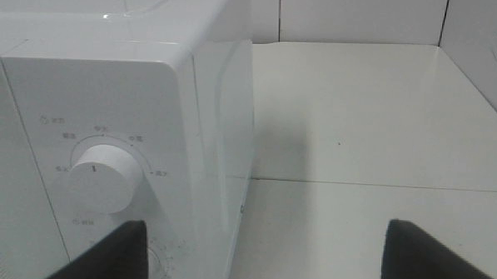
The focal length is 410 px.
(1) How far does the TCP still need to travel forward to reach the level of the microwave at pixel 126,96?
Solution: ~11.7 cm
(2) After going 16 cm forward, am I still short of the round button at pixel 106,175?
Solution: no
(3) In the wrist camera image, what side-to-side and up-down translation aligns the tool tip with the microwave?
Solution: 7.2 cm to the left, 1.6 cm up
